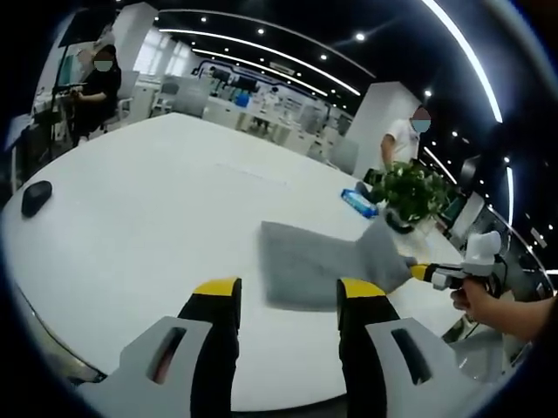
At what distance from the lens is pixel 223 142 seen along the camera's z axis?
74.7 cm

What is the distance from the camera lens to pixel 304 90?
5161 millimetres

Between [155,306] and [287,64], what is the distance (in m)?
6.352

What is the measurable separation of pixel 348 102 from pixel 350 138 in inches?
95.89

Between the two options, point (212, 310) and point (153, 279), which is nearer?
point (212, 310)

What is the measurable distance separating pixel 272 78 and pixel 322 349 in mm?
6261

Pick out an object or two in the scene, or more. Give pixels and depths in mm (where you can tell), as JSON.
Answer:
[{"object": "blue packet", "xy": [357, 202], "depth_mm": 714}, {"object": "potted plant", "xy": [410, 192], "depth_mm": 643}, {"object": "white table", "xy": [157, 200], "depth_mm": 286}, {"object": "grey towel", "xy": [309, 261], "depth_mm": 334}, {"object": "black mouse", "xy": [35, 198]}]

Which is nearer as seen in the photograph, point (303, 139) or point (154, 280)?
point (154, 280)

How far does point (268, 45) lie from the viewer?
143.34 inches

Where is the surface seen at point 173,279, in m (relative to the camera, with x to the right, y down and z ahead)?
(-0.144, 0.100, 0.188)

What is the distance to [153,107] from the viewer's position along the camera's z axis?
6.065 ft

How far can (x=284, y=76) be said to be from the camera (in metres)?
4.905

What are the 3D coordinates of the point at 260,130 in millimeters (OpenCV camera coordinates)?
(-735, -1948, 4810)

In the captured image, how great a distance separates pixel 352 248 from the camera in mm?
435

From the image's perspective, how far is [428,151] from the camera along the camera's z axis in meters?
4.406

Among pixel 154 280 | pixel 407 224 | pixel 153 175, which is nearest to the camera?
pixel 154 280

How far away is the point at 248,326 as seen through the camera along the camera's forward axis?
7.09 inches

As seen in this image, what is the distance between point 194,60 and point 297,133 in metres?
4.930
